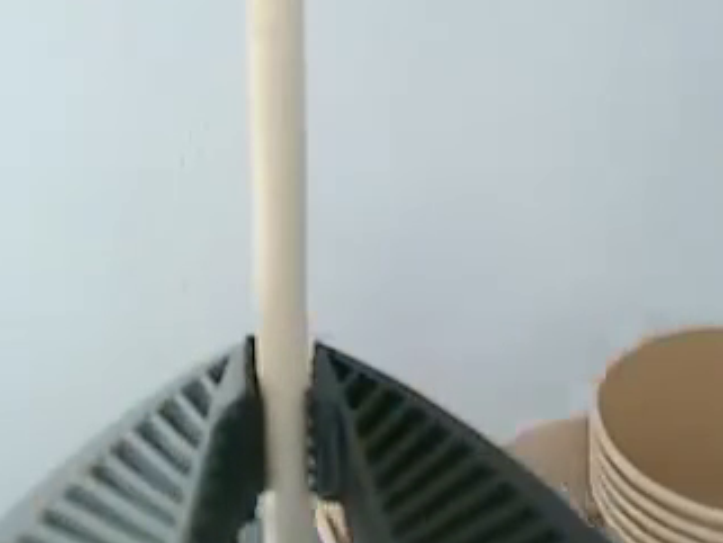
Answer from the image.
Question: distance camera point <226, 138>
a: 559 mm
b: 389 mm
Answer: b: 389 mm

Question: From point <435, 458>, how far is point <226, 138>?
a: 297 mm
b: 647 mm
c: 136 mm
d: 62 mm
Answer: a: 297 mm

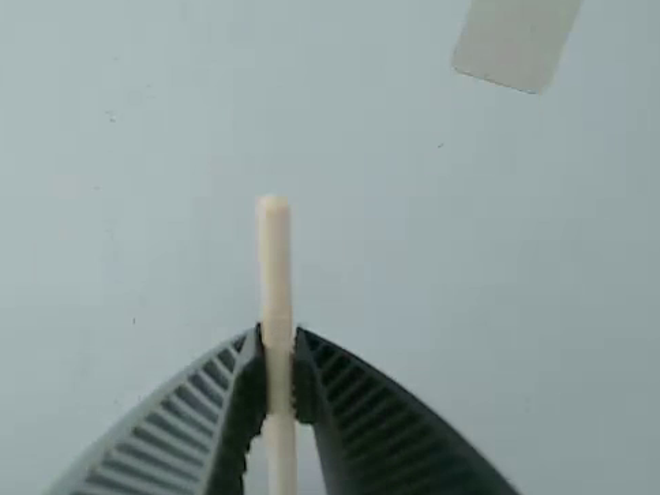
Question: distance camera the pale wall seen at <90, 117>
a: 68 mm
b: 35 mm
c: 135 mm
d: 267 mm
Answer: d: 267 mm

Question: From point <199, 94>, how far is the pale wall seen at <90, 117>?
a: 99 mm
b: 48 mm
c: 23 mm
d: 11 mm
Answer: b: 48 mm

